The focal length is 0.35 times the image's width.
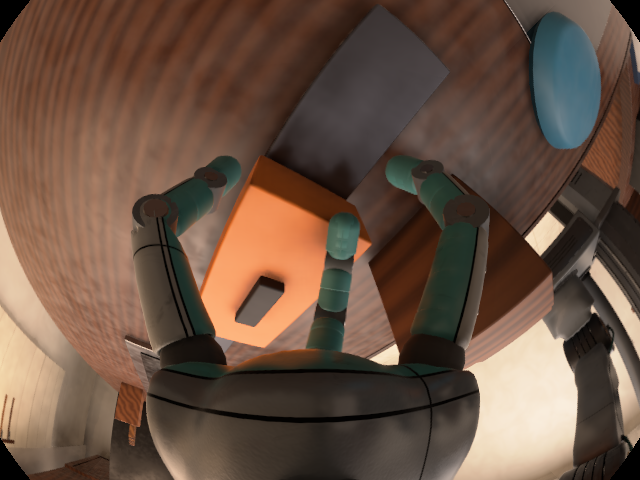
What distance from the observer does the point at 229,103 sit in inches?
5.45

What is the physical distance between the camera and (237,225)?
12.7 centimetres

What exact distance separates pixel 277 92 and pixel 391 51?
0.09 meters

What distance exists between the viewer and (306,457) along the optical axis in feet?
0.06

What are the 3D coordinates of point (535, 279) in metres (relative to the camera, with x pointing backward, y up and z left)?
(-0.099, -0.026, -0.141)

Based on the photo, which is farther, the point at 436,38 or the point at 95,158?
the point at 95,158

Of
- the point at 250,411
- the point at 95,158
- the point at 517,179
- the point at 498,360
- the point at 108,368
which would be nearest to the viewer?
the point at 250,411

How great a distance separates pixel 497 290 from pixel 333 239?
0.12 meters

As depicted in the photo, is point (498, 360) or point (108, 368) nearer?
point (108, 368)

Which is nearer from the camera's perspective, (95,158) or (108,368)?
(95,158)

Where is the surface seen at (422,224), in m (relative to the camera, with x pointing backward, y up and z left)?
(-0.210, 0.015, -0.102)

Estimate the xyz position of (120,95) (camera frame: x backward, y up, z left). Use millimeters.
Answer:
(-108, 121, 166)

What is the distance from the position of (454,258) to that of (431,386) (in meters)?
0.04

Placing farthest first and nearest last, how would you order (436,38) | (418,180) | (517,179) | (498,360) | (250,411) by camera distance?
1. (498,360)
2. (517,179)
3. (436,38)
4. (418,180)
5. (250,411)

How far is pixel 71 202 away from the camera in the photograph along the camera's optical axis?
0.495 ft

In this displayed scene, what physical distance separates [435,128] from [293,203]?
0.484 feet

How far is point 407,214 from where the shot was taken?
0.737 feet

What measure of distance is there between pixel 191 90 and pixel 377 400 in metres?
0.20

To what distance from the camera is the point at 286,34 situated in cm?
11.1

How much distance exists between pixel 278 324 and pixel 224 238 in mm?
108

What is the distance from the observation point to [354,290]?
29.6 centimetres

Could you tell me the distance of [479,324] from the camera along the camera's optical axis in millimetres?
125

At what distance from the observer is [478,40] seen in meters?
0.11
